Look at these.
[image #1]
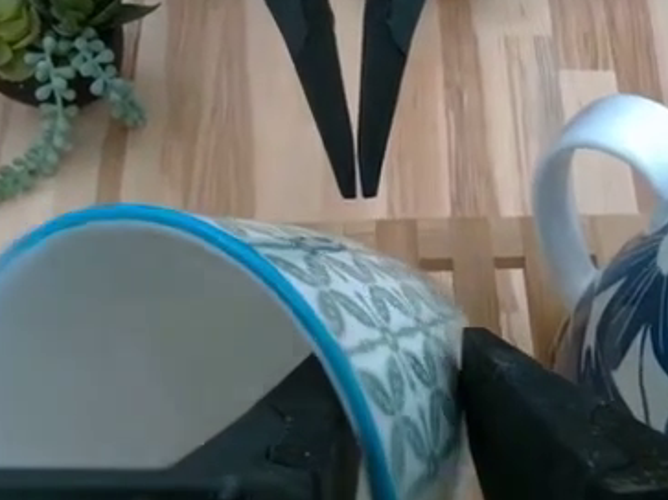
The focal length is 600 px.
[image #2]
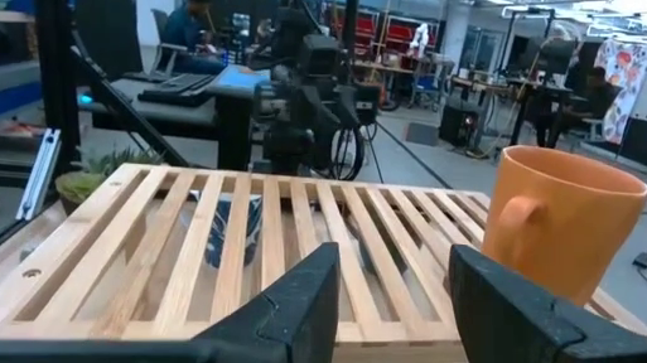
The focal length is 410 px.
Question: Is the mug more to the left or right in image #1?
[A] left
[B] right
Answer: [A] left

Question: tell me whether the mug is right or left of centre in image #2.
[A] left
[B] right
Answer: [B] right

